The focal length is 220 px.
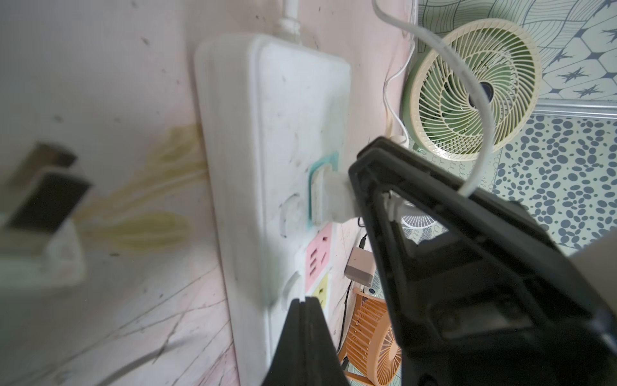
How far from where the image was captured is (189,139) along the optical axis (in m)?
0.078

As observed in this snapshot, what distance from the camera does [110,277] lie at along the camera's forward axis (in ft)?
0.218

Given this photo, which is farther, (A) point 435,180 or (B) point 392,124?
(B) point 392,124

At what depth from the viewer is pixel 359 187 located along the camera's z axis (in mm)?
99

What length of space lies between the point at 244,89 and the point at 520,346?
131 mm

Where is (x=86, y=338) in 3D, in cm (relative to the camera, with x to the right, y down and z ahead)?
(-6.5, 4.2, 6.5)

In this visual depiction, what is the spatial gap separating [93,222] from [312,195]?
0.080 m

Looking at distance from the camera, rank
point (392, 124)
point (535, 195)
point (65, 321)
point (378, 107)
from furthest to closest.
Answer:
point (535, 195)
point (392, 124)
point (378, 107)
point (65, 321)

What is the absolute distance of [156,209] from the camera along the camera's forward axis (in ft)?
0.243

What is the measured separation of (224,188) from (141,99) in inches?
1.45

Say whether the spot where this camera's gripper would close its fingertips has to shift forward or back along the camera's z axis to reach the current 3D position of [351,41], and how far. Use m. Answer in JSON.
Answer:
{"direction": "forward", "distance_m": 0.080}

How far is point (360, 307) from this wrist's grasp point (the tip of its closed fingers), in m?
0.396

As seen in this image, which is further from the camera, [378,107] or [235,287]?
[378,107]

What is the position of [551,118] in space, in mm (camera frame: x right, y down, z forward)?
(698, -184, 608)

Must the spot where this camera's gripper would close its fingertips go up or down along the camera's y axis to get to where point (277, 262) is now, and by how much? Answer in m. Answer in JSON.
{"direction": "up", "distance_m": 0.020}

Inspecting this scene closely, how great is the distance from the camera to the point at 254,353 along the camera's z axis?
116 mm

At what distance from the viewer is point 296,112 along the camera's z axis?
0.084 metres

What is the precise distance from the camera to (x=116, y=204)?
6.4cm

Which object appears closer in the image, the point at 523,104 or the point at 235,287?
the point at 235,287

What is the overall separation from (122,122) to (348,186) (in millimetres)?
90

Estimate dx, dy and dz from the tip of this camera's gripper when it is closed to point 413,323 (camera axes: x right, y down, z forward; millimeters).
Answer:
(52, 11, 9)

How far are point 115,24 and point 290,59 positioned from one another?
48 mm

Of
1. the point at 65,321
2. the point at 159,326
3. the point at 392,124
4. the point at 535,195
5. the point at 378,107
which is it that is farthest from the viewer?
the point at 535,195

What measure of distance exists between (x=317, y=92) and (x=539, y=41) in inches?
24.69

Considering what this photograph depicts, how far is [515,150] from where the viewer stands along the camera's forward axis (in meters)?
0.633

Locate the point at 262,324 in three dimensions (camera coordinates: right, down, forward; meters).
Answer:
(-0.020, 0.060, 0.102)

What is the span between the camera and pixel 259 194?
7.9cm
